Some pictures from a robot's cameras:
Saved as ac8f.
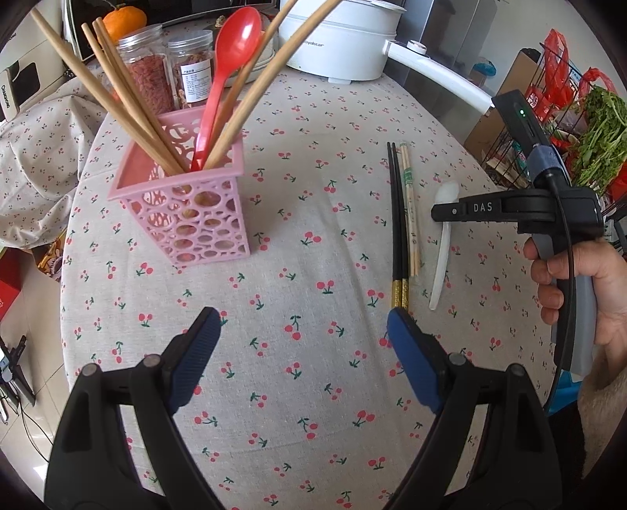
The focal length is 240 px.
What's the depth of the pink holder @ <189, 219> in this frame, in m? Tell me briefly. Close to 0.134 metres.
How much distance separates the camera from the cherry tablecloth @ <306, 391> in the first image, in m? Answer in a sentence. The cherry tablecloth @ <306, 391> in the first image sits about 0.149 metres away.
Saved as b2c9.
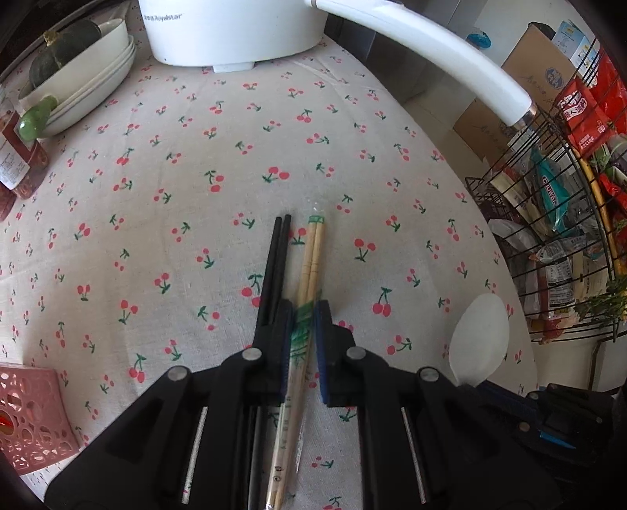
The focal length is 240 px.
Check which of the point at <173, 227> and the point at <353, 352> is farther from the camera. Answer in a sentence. I'd go with the point at <173, 227>.
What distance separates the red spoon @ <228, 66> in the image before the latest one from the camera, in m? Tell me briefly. Roughly 0.110 metres.
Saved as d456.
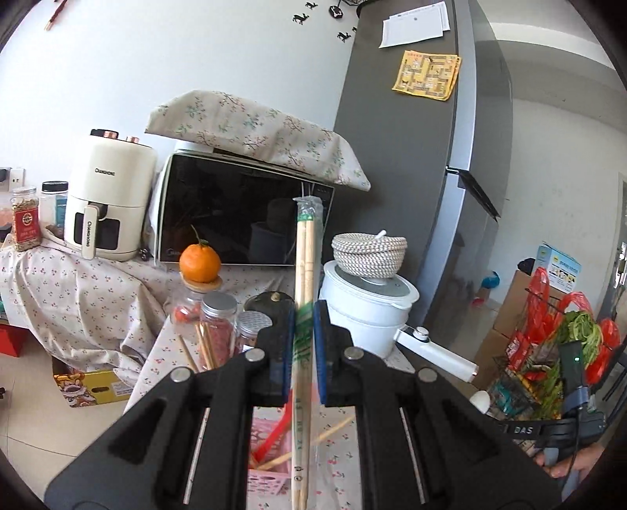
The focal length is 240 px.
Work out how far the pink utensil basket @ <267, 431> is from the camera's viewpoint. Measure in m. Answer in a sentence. The camera is 0.215 metres from the pink utensil basket @ <267, 431>.
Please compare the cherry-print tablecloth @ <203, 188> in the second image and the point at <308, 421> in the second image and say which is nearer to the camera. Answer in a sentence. That's the point at <308, 421> in the second image.
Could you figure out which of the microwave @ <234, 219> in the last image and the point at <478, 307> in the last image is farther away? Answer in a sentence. The point at <478, 307> in the last image sits farther back.
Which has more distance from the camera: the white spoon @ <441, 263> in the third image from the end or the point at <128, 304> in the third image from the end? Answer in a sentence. The white spoon @ <441, 263> in the third image from the end sits farther back.
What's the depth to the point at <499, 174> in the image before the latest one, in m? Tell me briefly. Maybe 0.266 metres.
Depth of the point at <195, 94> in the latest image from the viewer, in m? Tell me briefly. Close to 0.377 metres.
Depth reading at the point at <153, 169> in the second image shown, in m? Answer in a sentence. Its depth is about 0.142 metres.
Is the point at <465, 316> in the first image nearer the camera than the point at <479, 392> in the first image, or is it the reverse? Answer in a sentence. It looks like the point at <479, 392> in the first image is nearer.
